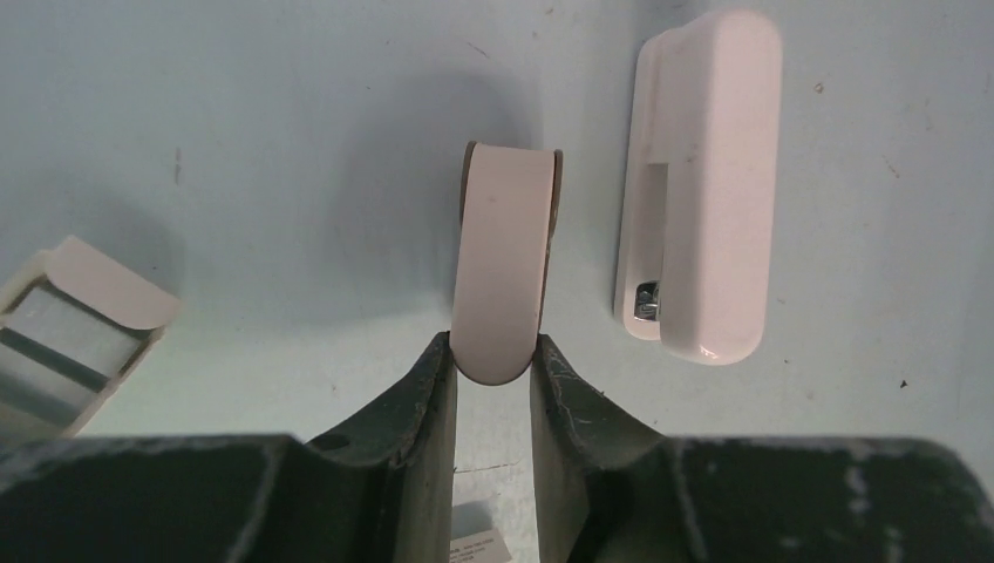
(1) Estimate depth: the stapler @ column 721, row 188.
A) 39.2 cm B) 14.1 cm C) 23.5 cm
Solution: B) 14.1 cm
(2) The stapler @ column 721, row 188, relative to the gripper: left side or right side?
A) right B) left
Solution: A) right
